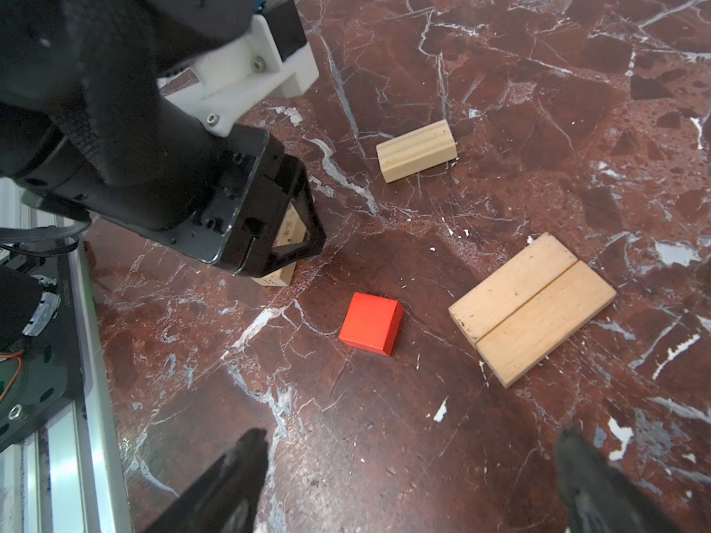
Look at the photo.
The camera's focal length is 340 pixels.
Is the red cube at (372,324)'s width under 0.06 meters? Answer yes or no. yes
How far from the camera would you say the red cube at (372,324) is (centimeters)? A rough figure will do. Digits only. 21
